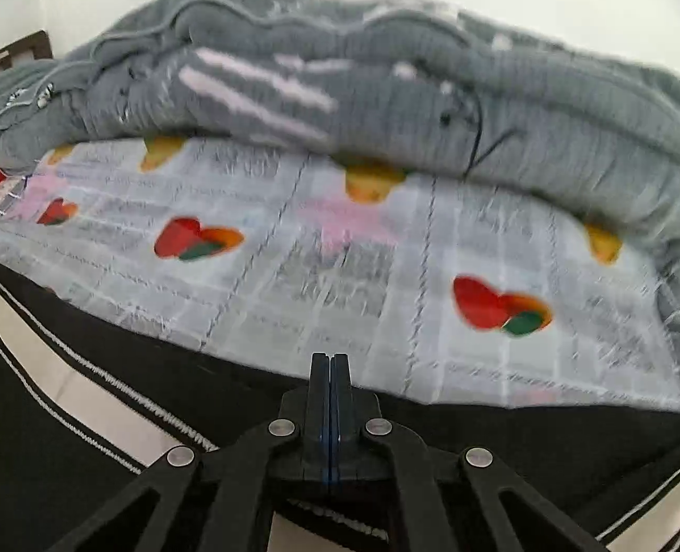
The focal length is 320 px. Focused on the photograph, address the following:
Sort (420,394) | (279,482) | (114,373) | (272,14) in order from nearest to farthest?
1. (279,482)
2. (114,373)
3. (420,394)
4. (272,14)

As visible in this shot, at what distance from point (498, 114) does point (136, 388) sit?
0.973ft

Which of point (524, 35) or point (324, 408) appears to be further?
point (524, 35)

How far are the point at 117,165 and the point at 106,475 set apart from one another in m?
0.360

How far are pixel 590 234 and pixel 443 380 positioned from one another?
0.731 feet

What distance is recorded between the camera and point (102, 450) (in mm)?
101

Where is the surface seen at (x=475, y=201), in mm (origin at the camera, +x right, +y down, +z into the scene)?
(124, -68, 272)

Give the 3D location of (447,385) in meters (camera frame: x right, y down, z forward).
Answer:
(0.062, 0.062, 0.170)

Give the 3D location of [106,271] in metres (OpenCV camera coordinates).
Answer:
(-0.196, -0.005, 0.219)

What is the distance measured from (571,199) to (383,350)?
0.739 feet

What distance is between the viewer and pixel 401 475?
0.201 ft

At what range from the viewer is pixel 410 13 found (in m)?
0.208

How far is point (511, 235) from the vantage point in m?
0.254

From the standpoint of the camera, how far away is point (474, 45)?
0.657ft

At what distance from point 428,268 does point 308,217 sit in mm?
105

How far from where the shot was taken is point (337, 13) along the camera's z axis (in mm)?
248

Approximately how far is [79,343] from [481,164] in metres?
0.312

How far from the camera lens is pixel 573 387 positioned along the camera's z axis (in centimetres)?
16.2

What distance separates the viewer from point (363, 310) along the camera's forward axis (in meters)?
0.205

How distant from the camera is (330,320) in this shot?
0.199 metres

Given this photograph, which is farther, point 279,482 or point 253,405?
point 253,405

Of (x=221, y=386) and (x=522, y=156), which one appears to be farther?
(x=522, y=156)

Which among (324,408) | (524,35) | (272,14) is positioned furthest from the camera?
(272,14)
